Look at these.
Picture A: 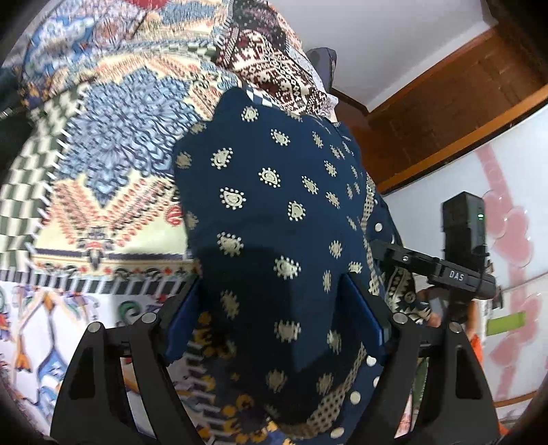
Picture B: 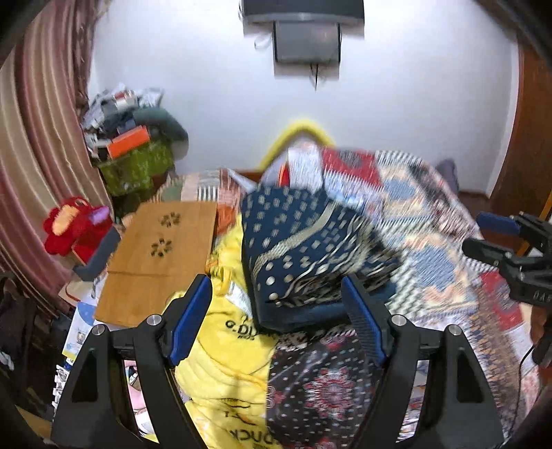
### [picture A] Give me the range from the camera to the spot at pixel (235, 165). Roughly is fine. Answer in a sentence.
The camera sees the spot at pixel (235, 165) at a depth of 10 cm.

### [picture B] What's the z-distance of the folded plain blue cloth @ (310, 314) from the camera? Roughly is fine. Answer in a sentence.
The photo places the folded plain blue cloth @ (310, 314) at a depth of 24 cm.

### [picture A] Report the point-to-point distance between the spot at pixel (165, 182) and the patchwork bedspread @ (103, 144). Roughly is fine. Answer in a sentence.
The distance of the spot at pixel (165, 182) from the patchwork bedspread @ (103, 144) is about 6 cm.

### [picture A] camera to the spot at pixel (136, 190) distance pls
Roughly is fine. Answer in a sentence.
Looking through the camera, the spot at pixel (136, 190) is about 11 cm away.

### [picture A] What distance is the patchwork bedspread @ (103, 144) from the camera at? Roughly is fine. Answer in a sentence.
Looking through the camera, the patchwork bedspread @ (103, 144) is about 11 cm away.

